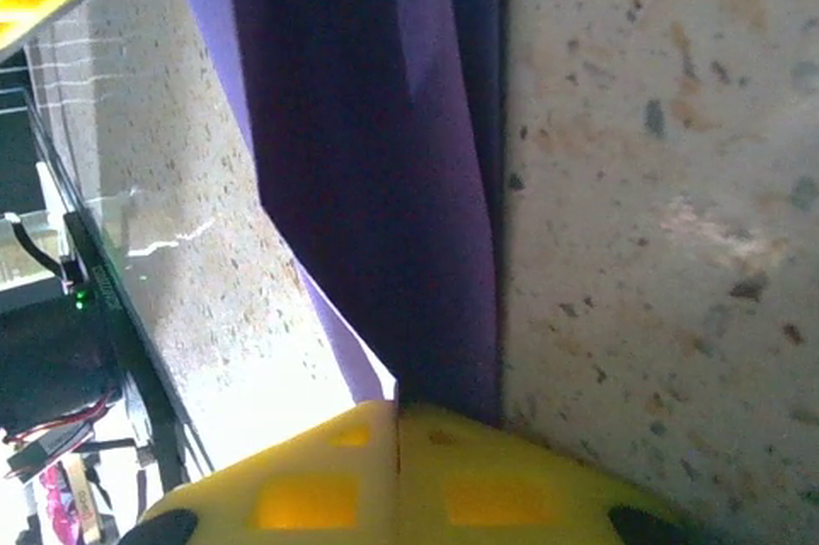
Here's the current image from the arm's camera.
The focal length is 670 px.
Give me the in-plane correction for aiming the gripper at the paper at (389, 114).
0.2 cm to the left / 4.3 cm up.
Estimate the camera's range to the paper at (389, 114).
8.4 cm.
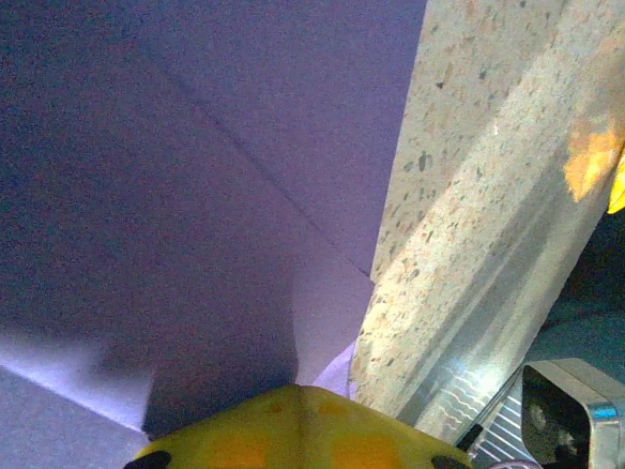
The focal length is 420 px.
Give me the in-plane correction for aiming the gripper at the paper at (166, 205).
1.6 cm to the left / 5.6 cm up.
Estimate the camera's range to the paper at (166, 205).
5.0 cm.
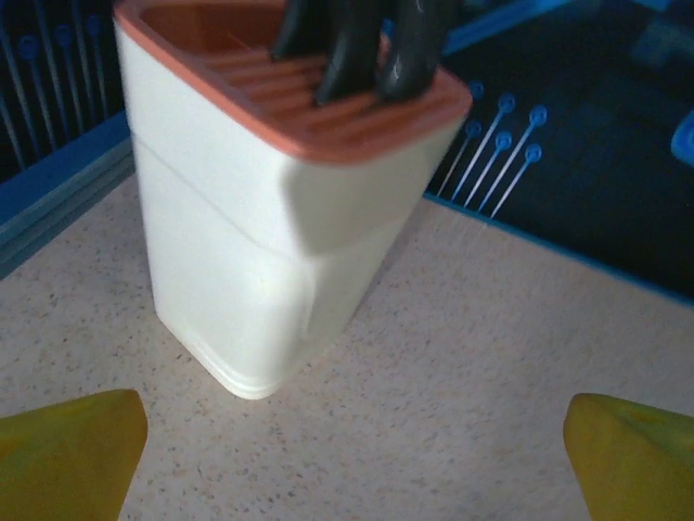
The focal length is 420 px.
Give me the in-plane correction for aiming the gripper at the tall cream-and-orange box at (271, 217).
3.3 cm to the left / 1.1 cm up.
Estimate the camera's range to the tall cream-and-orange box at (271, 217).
16.9 cm.
